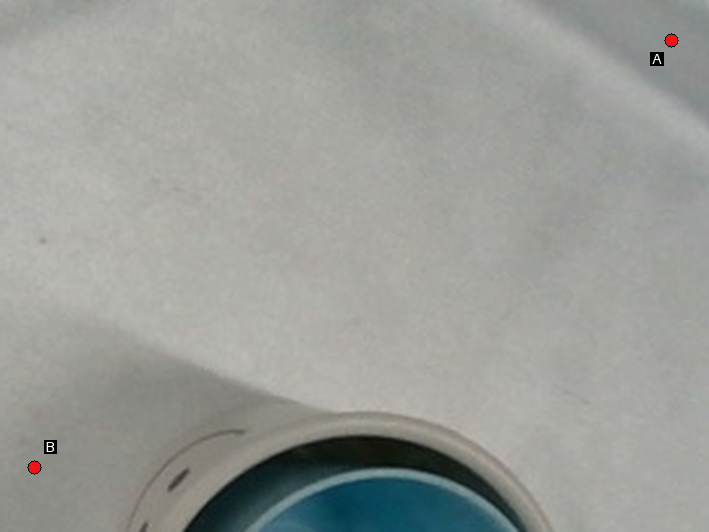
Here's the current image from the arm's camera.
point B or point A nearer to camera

Point B.

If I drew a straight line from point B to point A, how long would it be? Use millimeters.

222mm.

